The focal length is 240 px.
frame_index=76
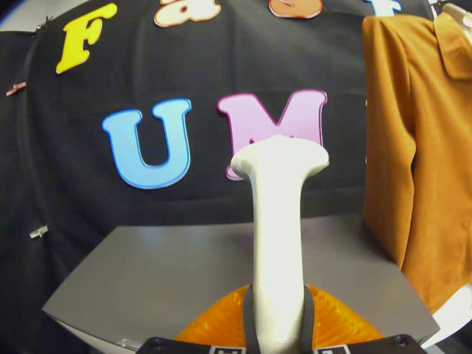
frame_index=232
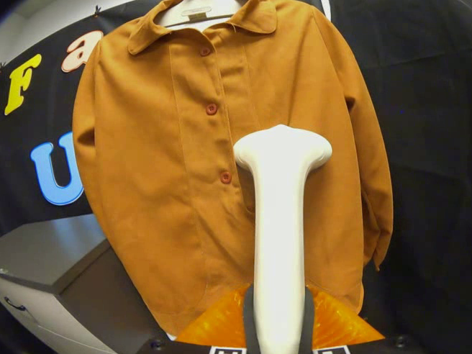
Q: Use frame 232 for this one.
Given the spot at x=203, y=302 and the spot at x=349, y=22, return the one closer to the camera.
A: The spot at x=203, y=302
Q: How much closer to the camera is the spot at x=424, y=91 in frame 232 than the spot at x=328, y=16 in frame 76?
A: 187 mm
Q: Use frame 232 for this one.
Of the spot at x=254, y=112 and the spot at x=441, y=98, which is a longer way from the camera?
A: The spot at x=441, y=98
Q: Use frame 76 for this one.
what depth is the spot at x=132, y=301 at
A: ~266 mm
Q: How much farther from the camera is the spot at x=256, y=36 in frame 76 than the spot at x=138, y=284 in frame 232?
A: 352 mm
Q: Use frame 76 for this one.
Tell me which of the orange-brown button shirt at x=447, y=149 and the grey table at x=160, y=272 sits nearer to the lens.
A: The orange-brown button shirt
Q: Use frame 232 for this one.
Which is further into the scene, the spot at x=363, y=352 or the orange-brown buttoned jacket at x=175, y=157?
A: The orange-brown buttoned jacket at x=175, y=157
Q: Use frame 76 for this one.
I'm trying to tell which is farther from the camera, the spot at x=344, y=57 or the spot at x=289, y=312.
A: The spot at x=344, y=57
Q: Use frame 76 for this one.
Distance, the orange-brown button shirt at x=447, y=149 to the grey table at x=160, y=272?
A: ~471 mm
